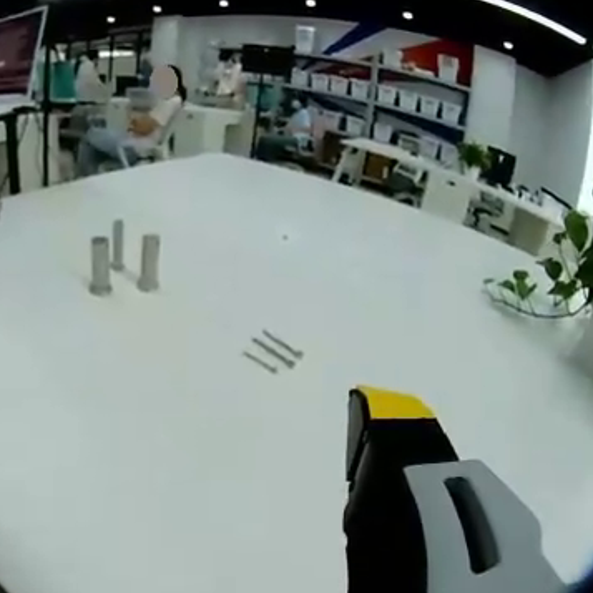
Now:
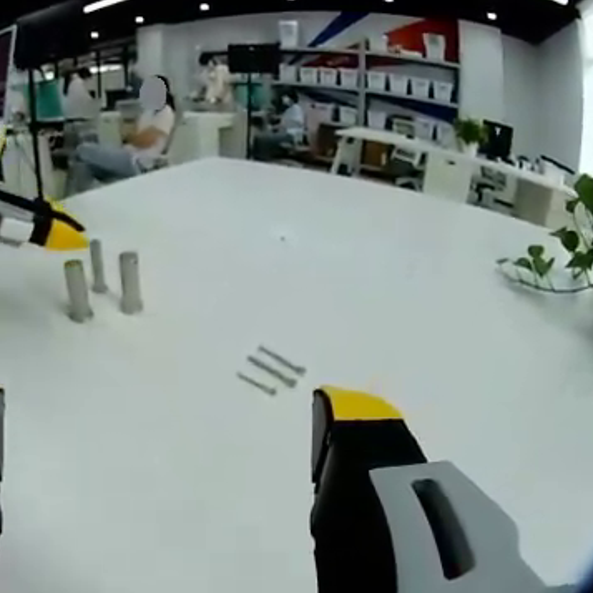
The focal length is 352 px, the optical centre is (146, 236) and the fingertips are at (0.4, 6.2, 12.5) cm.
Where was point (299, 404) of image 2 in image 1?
[297, 383]
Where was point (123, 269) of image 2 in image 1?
[145, 250]
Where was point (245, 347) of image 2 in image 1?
[250, 330]
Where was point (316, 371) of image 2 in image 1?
[311, 355]
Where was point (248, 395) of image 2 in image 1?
[253, 372]
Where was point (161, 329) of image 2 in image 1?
[174, 308]
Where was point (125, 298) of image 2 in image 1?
[143, 276]
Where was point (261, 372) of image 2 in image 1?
[264, 353]
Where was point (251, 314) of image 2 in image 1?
[255, 302]
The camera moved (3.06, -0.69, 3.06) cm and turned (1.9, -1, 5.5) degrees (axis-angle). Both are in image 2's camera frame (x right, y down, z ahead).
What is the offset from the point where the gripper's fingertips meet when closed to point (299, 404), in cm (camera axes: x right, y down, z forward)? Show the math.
Same point in image 1: (297, 383)
Lens distortion: large, but it has little effect on this depth
Corrected for the turn = (297, 383) rotated by (-1.9, 1, -5.5) degrees = (321, 382)
Parallax in x = 321 - 299 = 22 px
Pixels from centre = 321 - 146 = 175 px
Depth = (focal length × move right - pixels from centre × move ahead) / parallax = (352 × 3.06 - 175 × 3.06) / 22 = (1077.12 - 535.5) / 22 = 541.62 / 22 = 24.6 cm
Right of the camera ≈ 12.5 cm
Down from the camera ≈ 13.8 cm
Offset = (right, down, depth) - fingertips = (12.5, 13.8, 24.6) - (0.4, 6.2, 12.5) = (12.1, 7.6, 12.1) cm
Between the fingers? no
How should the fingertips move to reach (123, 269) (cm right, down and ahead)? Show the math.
Same point in image 1: (145, 250)
Lens distortion: small
Corrected for the turn = (145, 250) rotated by (-1.9, 1, -5.5) degrees = (153, 261)
Parallax in x = 153 - 123 = 30 px
Pixels from centre = 153 - 146 = 7 px
Depth = (focal length × move right - pixels from centre × move ahead) / parallax = (352 × 3.06 - 7 × 3.06) / 30 = (1077.12 - 21.42) / 30 = 1055.7 / 30 = 35.2 cm
Right of the camera = (x - centre x) × depth / focal length = (123 - 146) × 35.2 / 352 = -2.3 cm
Down from the camera = (y - centre y) × depth / focal length = (269 - 236) × 35.2 / 352 = 3.3 cm
Offset = (right, down, depth) - fingertips = (-2.3, 3.3, 35.2) - (0.4, 6.2, 12.5) = (-2.7, -2.9, 22.7) cm
Between the fingers? no
